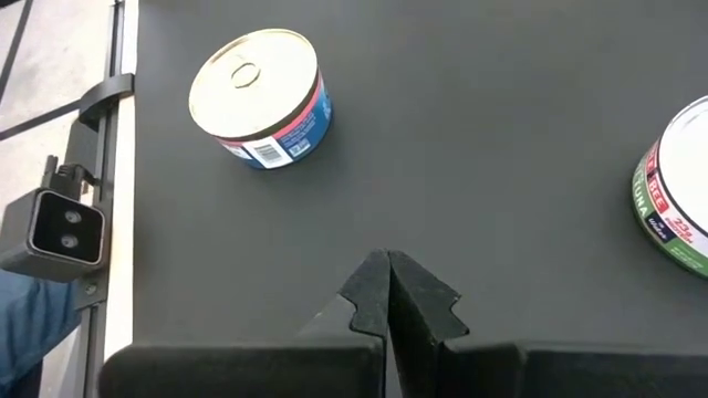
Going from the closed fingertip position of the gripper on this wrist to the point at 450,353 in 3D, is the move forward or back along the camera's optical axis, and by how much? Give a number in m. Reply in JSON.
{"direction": "back", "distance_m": 0.054}

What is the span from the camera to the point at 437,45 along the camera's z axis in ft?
0.838

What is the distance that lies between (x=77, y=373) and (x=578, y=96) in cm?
34.5

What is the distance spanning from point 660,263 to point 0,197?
209.4 cm

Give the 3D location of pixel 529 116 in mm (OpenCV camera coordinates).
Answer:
(105, -51, 214)

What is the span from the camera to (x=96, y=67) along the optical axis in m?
1.741

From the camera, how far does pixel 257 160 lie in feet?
0.760

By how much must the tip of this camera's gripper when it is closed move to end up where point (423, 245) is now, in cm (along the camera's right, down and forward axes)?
(2.7, 0.6, 8.7)

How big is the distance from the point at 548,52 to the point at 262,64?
184mm

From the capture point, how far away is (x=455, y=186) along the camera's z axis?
8.13 inches

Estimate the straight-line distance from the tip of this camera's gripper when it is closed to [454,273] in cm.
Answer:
8.9

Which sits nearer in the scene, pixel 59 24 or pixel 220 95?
pixel 220 95

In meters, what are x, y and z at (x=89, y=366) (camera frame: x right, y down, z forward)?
(-0.163, 0.101, 0.217)

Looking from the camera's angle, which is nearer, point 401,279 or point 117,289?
point 401,279

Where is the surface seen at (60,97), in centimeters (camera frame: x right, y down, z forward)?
(-141.3, -49.5, 170.5)

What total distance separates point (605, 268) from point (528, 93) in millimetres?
112

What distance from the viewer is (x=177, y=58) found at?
32.6 cm

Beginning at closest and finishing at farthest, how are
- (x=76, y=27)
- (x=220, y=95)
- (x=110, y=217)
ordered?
(x=220, y=95), (x=110, y=217), (x=76, y=27)

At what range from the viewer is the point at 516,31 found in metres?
0.244

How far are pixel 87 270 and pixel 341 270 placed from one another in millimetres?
167

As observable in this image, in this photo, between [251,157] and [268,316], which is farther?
[251,157]

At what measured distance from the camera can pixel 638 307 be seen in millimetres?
160

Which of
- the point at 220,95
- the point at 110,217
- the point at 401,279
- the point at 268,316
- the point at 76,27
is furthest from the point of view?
the point at 76,27

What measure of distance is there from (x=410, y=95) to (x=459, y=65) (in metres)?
0.039

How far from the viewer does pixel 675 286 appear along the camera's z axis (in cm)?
16.0

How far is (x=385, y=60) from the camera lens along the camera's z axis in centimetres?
26.2

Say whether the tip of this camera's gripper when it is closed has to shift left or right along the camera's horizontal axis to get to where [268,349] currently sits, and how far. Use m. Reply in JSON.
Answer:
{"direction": "left", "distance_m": 0.019}
